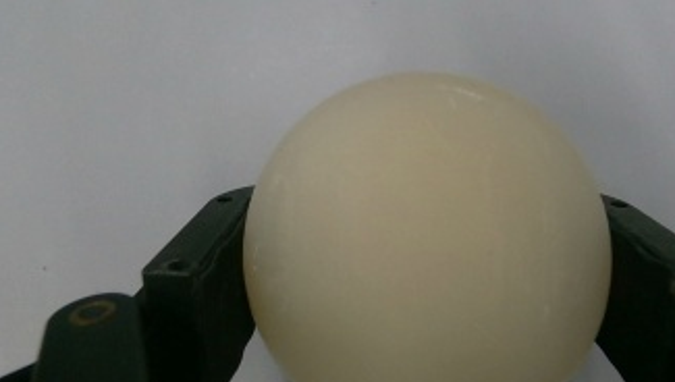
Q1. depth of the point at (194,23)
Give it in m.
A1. 0.124 metres from the camera.

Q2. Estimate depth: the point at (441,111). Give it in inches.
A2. I'd say 2.9 inches.

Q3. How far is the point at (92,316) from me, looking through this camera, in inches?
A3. About 2.6 inches.

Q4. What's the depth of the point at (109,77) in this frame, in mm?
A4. I'd say 123 millimetres.

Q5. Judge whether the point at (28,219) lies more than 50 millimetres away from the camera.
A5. yes

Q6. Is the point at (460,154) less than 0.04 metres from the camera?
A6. no

